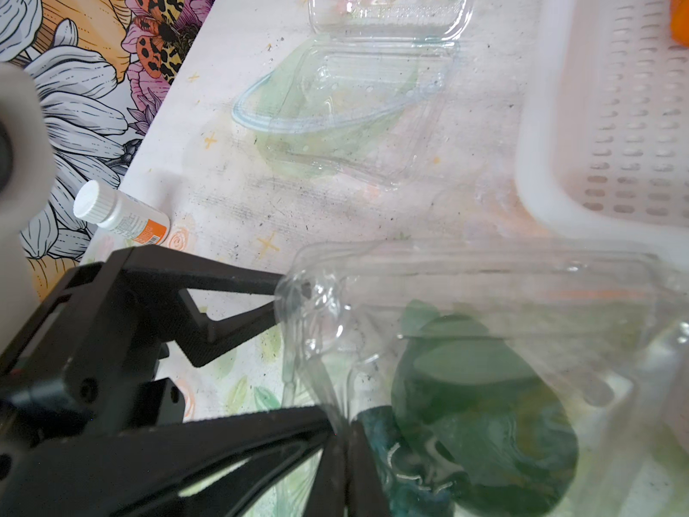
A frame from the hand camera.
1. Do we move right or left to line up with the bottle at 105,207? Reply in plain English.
Horizontally, the bottle at 105,207 is offset from the gripper to the left.
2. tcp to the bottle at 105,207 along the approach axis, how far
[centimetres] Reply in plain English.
The remaining forward travel before the fingers are even with the bottle at 105,207 is 22.5 centimetres.
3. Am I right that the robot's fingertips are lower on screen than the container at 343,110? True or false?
True.
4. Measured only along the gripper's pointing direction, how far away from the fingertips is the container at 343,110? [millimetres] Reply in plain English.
Moving straight along its axis, the tool tip reaches the level of the container at 343,110 after 276 millimetres.
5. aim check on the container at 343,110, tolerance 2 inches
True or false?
false
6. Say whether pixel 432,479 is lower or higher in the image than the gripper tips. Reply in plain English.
Pixel 432,479 is lower in the image.
